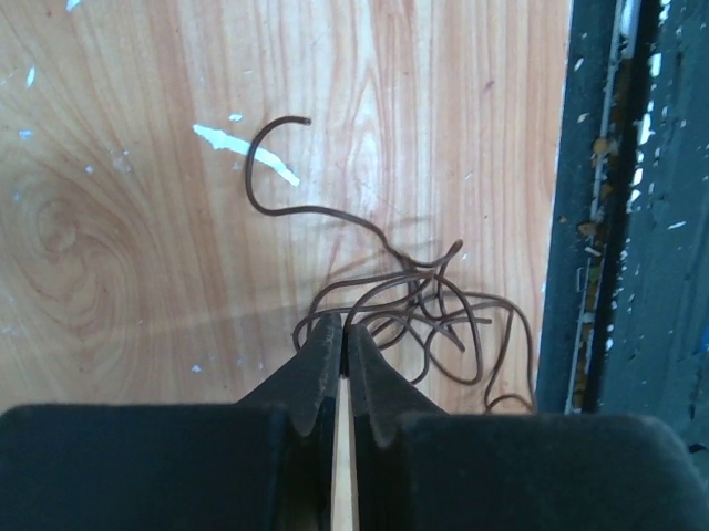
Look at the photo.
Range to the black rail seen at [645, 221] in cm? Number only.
20.4
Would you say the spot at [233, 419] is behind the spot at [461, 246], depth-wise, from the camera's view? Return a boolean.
false
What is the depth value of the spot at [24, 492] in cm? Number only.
3.0
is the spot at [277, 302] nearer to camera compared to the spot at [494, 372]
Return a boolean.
true
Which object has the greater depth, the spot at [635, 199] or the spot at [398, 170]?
spot at [635, 199]
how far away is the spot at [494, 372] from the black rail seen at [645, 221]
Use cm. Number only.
9.1
